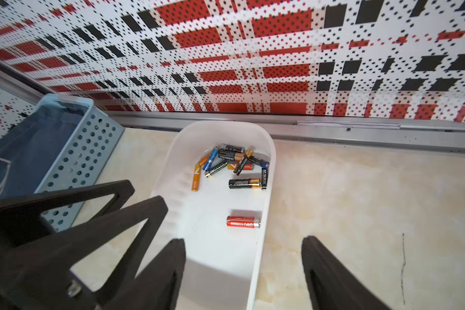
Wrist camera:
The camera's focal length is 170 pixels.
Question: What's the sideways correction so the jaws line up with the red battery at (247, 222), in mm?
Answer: 7 millimetres to the right or so.

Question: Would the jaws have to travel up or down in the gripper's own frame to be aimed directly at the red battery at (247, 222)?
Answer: The gripper should go down.

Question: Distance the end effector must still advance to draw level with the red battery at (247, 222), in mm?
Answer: 118 millimetres from the fingertips.

